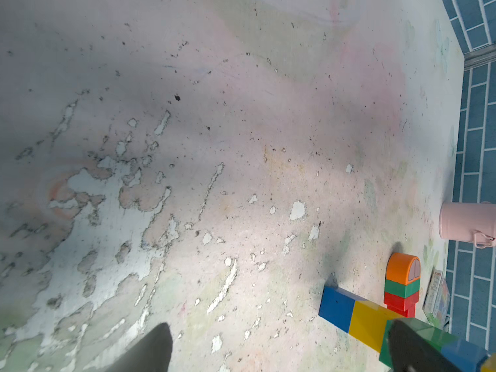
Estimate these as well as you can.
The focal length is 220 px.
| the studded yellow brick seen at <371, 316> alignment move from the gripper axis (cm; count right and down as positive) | [8.7, 10.1] |
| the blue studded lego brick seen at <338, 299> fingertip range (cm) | 16.4 |
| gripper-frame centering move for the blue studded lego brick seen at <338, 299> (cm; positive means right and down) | [6.3, 11.0] |
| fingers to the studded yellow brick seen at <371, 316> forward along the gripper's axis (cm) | 8.0 |
